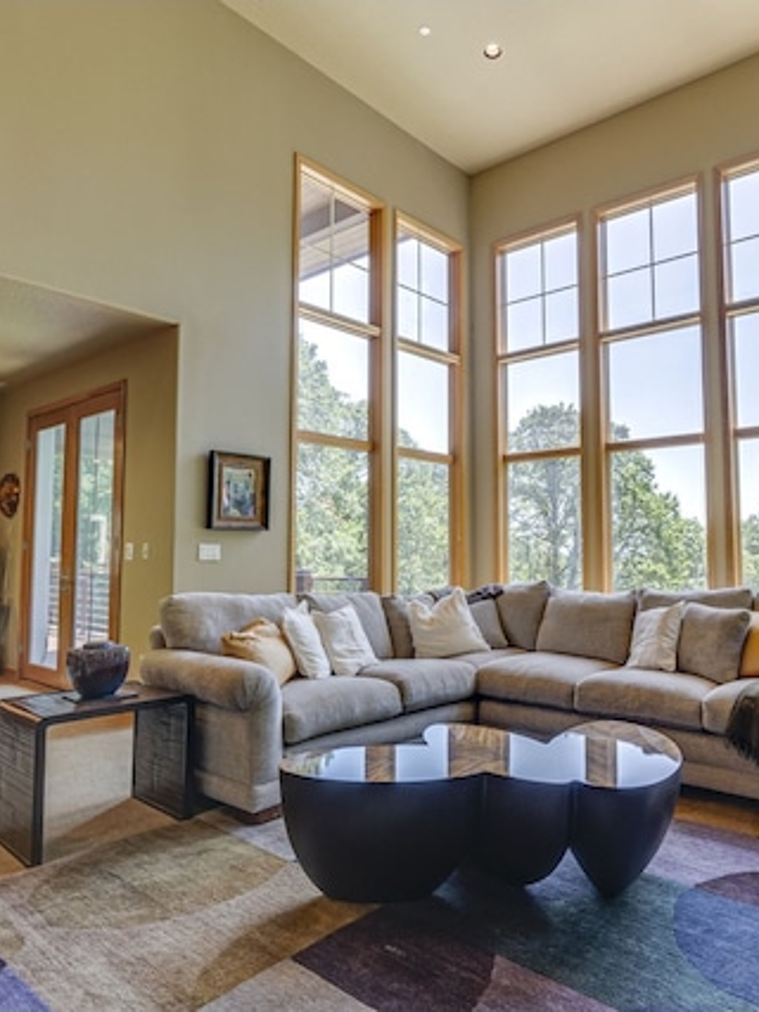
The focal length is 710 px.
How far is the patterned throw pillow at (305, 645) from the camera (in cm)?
364.7
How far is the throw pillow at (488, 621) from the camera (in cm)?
481.6
